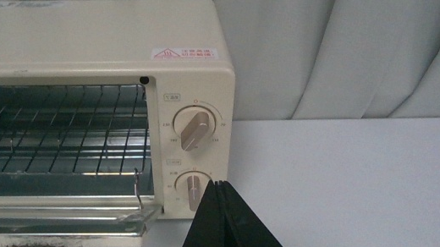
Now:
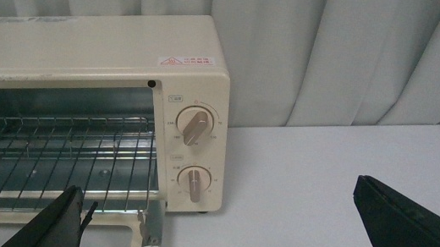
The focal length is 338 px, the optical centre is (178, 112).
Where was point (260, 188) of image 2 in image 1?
[264, 189]
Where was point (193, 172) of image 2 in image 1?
[192, 179]
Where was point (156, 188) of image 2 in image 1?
[152, 192]
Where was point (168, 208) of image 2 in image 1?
[165, 215]
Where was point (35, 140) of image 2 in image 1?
[22, 138]
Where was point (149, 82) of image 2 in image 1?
[141, 78]
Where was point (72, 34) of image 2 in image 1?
[56, 21]
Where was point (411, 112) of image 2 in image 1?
[427, 105]
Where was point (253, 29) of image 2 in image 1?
[258, 14]
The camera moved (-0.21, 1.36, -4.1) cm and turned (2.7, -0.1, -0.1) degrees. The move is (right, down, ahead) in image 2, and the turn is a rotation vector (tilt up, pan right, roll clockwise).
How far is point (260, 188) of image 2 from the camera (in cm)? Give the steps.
Match in image 1: (264, 189)
Lens distortion: small
Without the rotation = (264, 189) rotated by (-2.7, 0.1, 0.1) degrees = (266, 206)
Parallax in y = 206 - 188 = 18 px
Pixels from centre = 206 - 112 = 94 px
Depth = (focal length × move down - pixels from centre × move ahead) / parallax = (338 × 1.36 - 94 × (-4.1)) / 18 = (459.68 - (-385.4)) / 18 = 845.08 / 18 = 46.9 cm
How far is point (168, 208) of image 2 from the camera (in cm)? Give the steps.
Match in image 1: (165, 215)
Lens distortion: small
Without the rotation = (165, 215) rotated by (-2.7, 0.1, 0.1) degrees = (165, 233)
Parallax in y = 233 - 208 = 25 px
Pixels from centre = 233 - 112 = 121 px
Depth = (focal length × move down - pixels from centre × move ahead) / parallax = (338 × 1.36 - 121 × (-4.1)) / 25 = (459.68 - (-496.1)) / 25 = 955.78 / 25 = 38.2 cm
